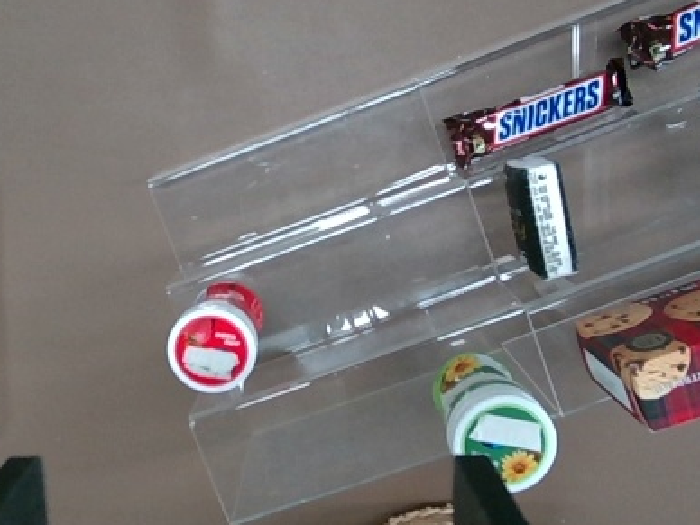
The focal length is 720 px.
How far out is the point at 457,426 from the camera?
36.9 centimetres

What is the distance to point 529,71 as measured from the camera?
56.3 cm

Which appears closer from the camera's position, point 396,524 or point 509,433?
point 509,433

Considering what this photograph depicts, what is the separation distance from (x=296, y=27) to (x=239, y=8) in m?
0.048

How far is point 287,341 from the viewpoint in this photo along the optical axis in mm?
595

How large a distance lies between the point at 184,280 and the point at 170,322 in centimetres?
4.7

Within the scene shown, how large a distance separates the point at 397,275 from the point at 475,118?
0.158 meters

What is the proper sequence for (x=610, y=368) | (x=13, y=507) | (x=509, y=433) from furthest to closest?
(x=610, y=368) > (x=509, y=433) > (x=13, y=507)

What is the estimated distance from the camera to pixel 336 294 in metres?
0.593

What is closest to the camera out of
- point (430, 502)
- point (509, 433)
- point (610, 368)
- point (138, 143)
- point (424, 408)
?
point (509, 433)

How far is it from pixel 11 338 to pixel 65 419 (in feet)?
0.272

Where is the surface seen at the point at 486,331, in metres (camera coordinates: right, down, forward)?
(0.100, 0.050, 0.539)

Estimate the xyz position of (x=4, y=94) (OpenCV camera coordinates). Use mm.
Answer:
(-279, -135, 556)

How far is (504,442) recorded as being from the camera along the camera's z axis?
36.3 cm

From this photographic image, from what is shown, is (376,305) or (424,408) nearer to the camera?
(424,408)

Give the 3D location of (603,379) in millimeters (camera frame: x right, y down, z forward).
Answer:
(144, 66, 425)

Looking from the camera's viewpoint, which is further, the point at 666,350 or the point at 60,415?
the point at 60,415

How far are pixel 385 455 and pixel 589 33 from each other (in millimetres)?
354

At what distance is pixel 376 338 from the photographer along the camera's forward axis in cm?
59.1

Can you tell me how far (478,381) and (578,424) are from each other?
0.875 feet

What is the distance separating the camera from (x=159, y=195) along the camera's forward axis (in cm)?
57.2

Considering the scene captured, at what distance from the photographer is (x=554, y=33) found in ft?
1.833

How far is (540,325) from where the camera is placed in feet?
1.668
